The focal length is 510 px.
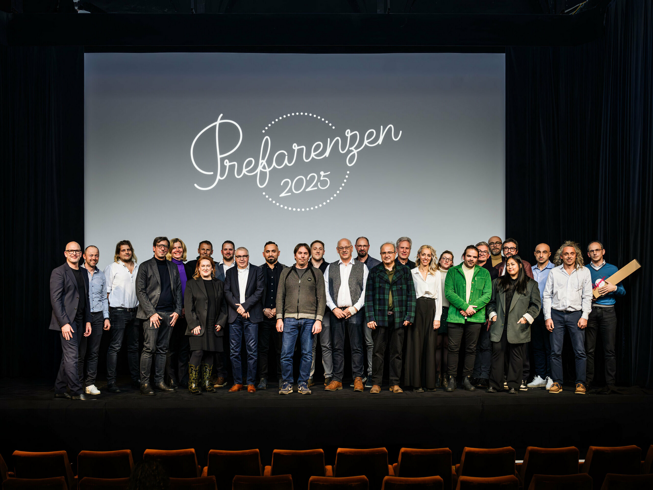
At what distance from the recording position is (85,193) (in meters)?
6.25

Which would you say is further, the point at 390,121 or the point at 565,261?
the point at 390,121

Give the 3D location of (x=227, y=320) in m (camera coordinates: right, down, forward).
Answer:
(-0.97, 0.74, 4.98)

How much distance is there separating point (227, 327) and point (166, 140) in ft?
8.48

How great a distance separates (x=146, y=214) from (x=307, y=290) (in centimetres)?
263

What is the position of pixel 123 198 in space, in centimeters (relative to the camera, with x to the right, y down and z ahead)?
(-251, -58, 626)

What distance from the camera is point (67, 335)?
175 inches

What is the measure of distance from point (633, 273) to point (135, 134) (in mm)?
5903

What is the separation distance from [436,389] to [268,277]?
6.46ft

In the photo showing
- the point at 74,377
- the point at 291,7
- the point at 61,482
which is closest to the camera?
the point at 61,482

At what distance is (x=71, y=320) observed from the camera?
452 centimetres

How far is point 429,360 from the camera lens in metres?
4.83

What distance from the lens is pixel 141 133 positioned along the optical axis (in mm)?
6316

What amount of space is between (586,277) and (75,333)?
4784 millimetres

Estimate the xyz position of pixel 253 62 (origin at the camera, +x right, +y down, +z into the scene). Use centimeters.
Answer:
(-91, -230, 637)

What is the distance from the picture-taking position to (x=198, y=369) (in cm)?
482

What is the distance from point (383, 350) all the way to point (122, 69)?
15.4 feet

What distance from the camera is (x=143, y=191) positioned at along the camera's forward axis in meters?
6.27

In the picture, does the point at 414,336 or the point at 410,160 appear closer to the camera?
the point at 414,336

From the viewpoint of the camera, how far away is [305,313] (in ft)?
15.6

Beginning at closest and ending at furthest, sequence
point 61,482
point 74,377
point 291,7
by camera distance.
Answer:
point 61,482 < point 74,377 < point 291,7

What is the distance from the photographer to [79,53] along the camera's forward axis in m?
6.09

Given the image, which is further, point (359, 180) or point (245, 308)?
point (359, 180)
